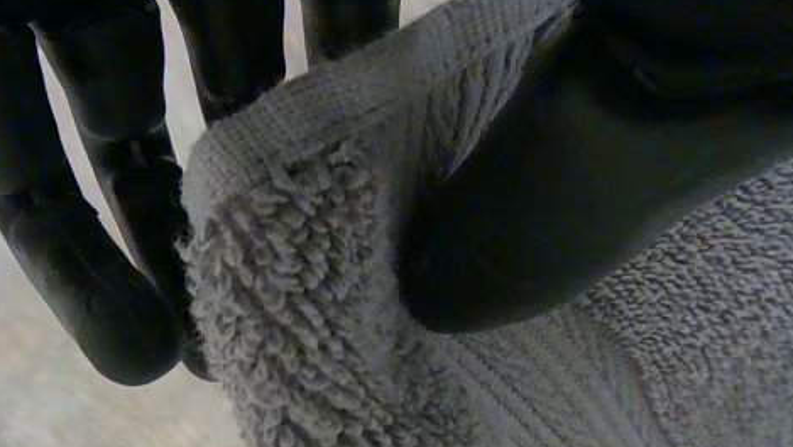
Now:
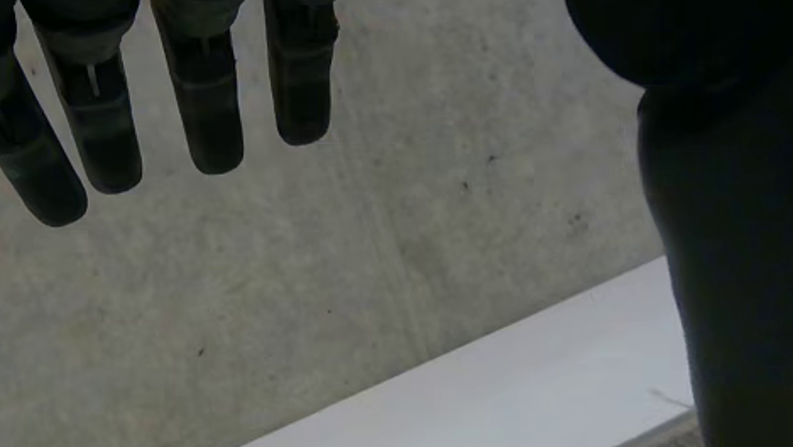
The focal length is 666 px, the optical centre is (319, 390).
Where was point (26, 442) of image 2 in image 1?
out of view
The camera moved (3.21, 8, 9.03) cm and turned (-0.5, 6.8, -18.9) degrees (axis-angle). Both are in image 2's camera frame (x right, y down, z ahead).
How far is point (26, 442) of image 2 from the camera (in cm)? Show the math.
Same point in image 1: out of view, so can't triangulate
Depth ≈ 60.0 cm
